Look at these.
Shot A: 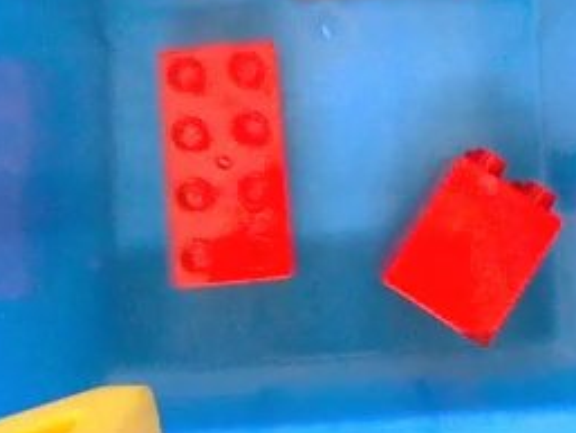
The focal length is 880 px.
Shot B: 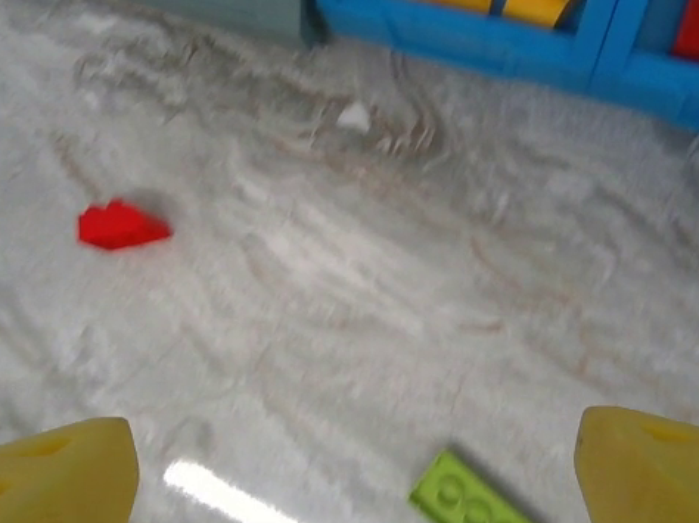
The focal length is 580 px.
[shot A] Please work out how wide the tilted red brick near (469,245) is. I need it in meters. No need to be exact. 0.03
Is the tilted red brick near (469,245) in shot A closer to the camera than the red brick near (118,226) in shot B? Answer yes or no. yes
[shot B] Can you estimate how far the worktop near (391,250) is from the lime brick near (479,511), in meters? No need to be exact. 0.14
